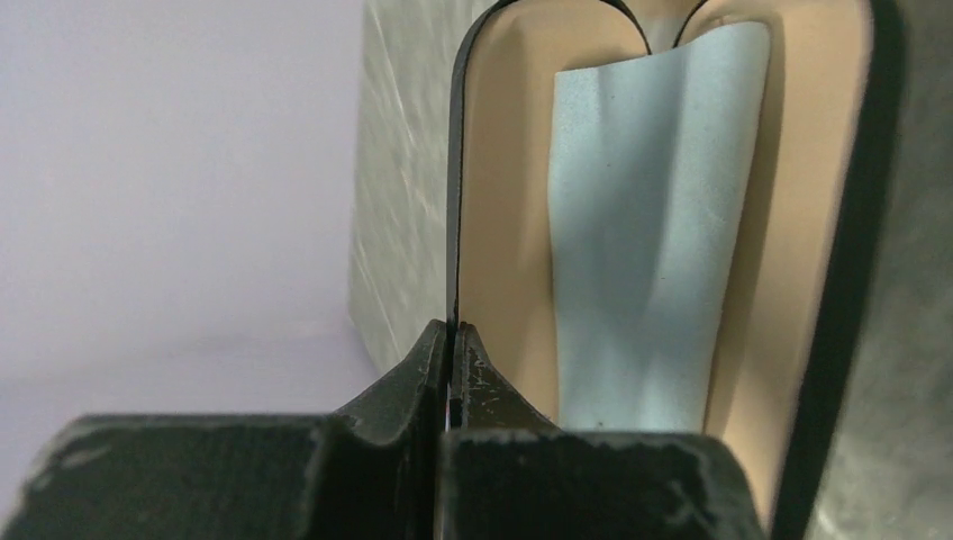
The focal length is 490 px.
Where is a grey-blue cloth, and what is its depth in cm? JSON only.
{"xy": [641, 225], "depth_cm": 13.4}
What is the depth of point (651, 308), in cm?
13.8
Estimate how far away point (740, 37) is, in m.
0.11
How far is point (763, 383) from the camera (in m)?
0.13
